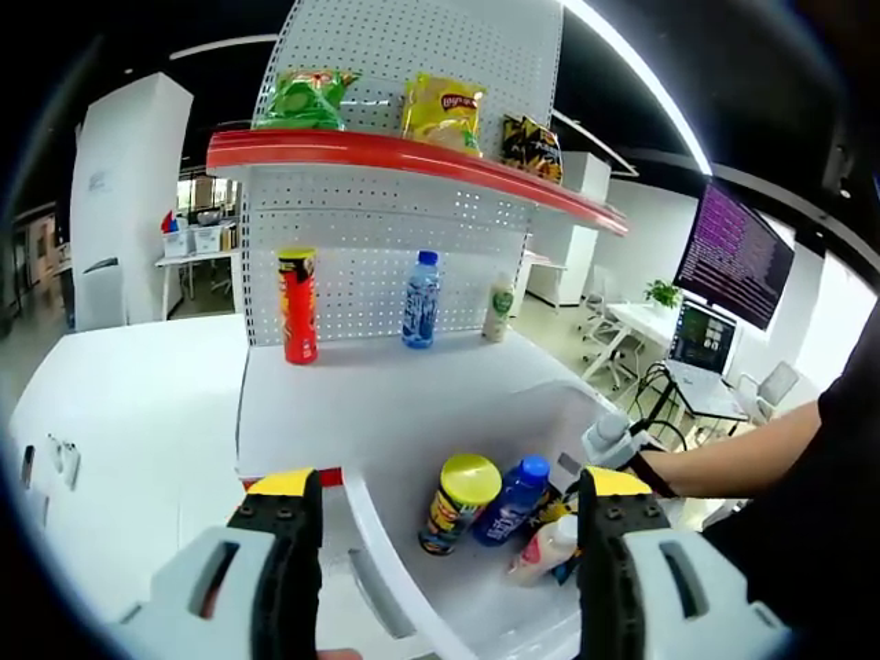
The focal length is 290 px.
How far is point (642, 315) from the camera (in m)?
2.103
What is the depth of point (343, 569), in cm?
30.7
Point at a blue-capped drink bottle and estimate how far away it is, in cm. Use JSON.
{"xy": [512, 499], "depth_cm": 33.0}
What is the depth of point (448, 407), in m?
0.476
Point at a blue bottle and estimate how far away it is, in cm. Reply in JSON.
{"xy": [422, 299], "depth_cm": 58.7}
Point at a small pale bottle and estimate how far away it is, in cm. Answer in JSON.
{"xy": [498, 308], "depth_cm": 70.2}
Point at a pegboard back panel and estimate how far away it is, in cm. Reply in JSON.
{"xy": [371, 248], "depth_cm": 58.4}
